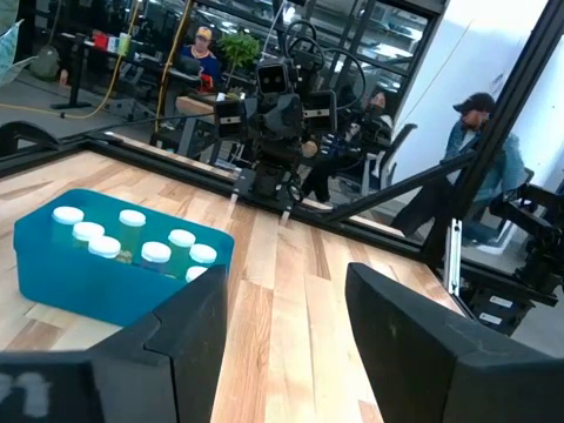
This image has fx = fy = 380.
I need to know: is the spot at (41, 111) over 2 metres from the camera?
yep
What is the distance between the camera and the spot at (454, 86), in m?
3.781
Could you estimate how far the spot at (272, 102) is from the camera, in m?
0.583
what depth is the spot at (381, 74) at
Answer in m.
3.938
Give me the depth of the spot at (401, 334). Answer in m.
0.075
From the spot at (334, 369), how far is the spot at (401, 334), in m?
0.341
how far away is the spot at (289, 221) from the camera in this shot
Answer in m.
0.763
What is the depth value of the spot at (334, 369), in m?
0.387
